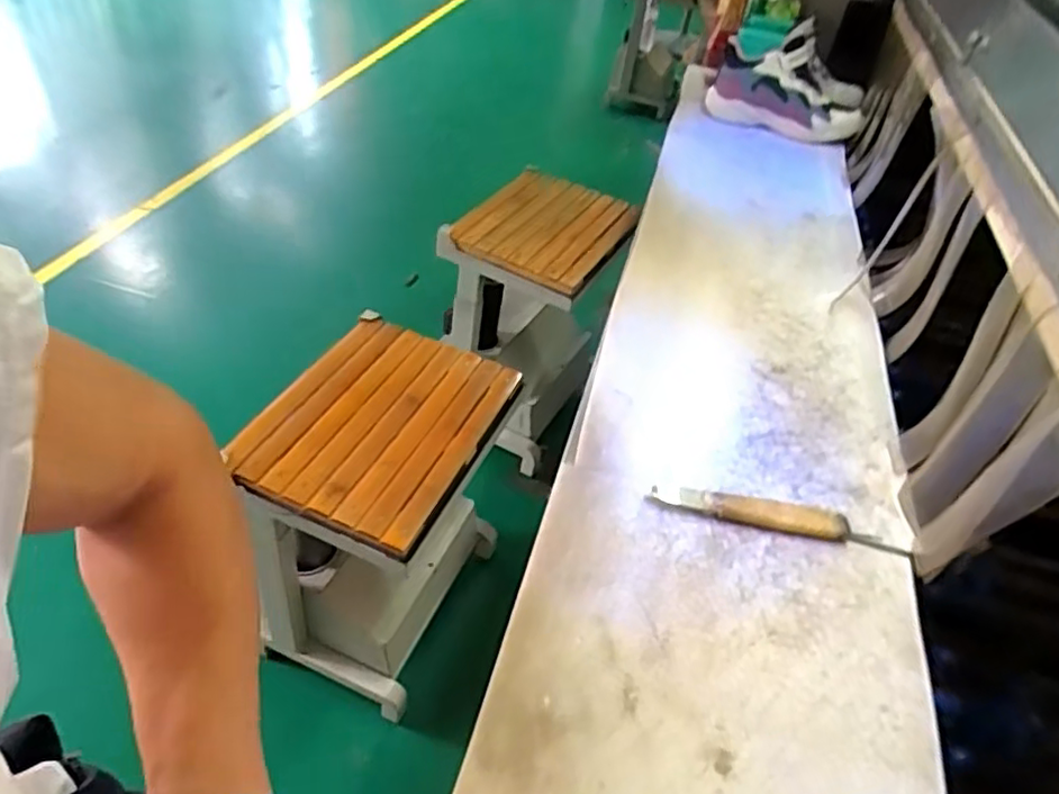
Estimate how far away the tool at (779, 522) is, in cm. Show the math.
Edges: (648, 499), (909, 550)
Physical span across the line of sight ≈ 22.3 cm
Span in the image = sqrt((909 - 648)^2 + (550 - 499)^2) = 266 px
Focal length ≈ 700 px
Distance from the camera = focal length * physical span / span in the image = 700 * 22.3 / 266 = 58.7 cm
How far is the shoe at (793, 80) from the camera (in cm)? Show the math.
Edges: (705, 94), (864, 94)
Physical span across the line of sight ≈ 27.6 cm
Span in the image = 864 - 705 = 159 px
Distance from the camera = focal length * physical span / span in the image = 700 * 27.6 / 159 = 121.5 cm
